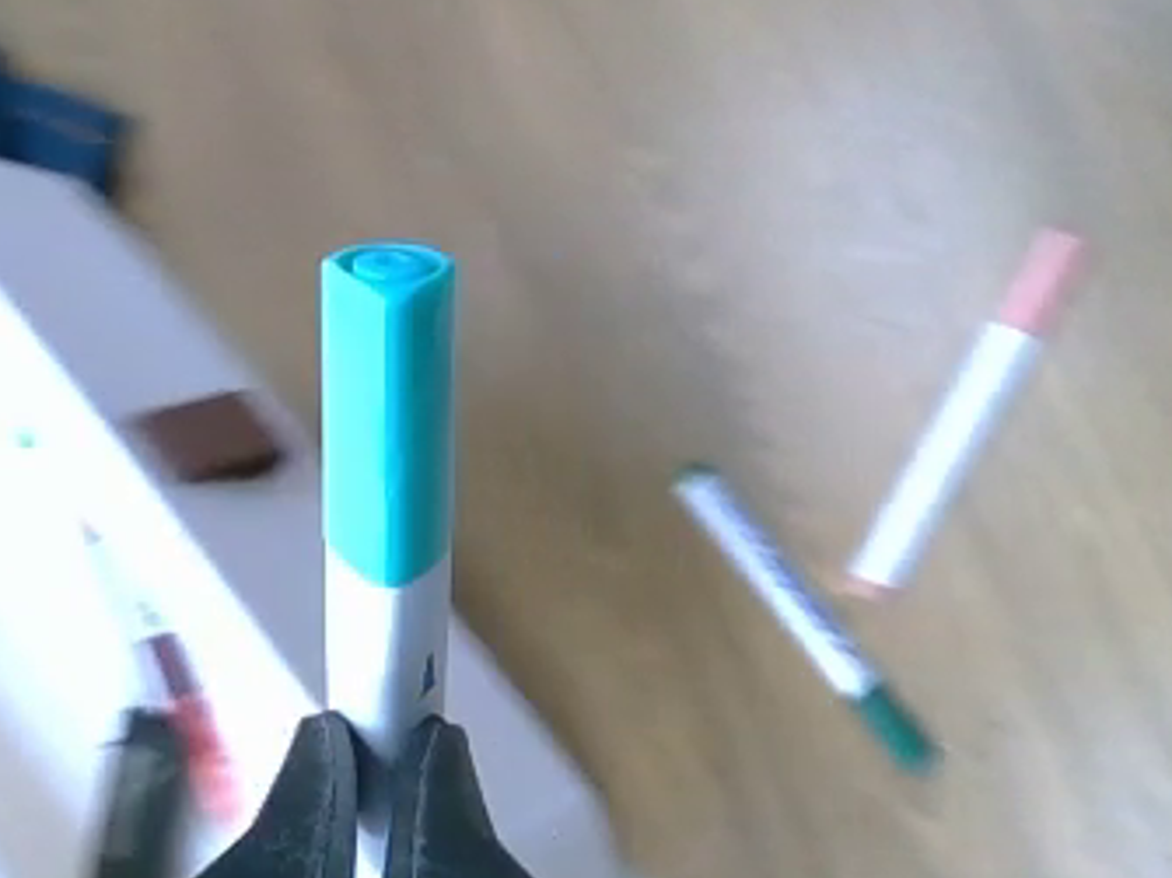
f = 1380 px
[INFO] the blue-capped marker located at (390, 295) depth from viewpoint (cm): 11.3
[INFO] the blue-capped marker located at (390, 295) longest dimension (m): 0.049
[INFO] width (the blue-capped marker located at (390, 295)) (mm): 12
